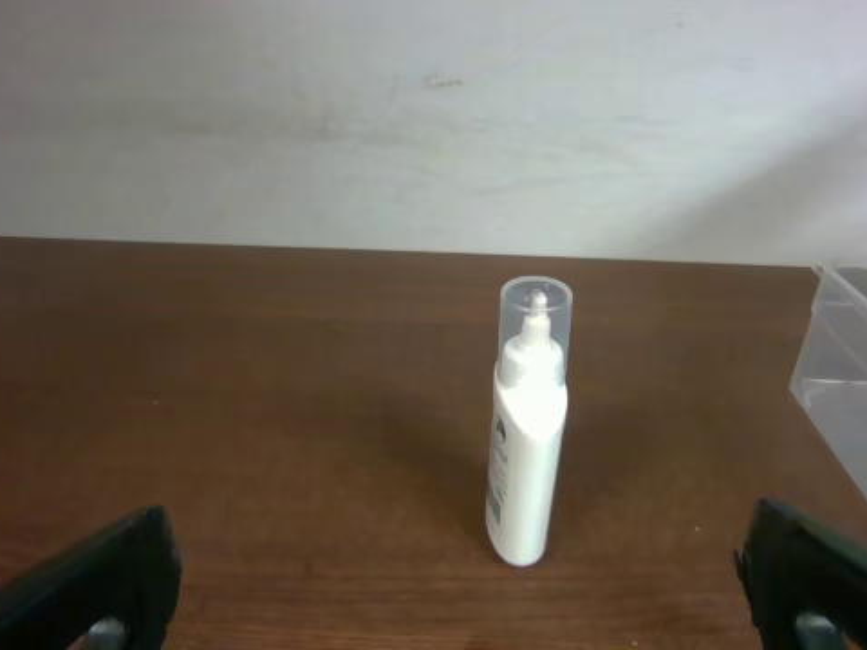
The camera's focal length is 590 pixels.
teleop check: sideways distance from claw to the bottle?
2.7 cm right
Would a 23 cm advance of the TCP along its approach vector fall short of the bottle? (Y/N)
N
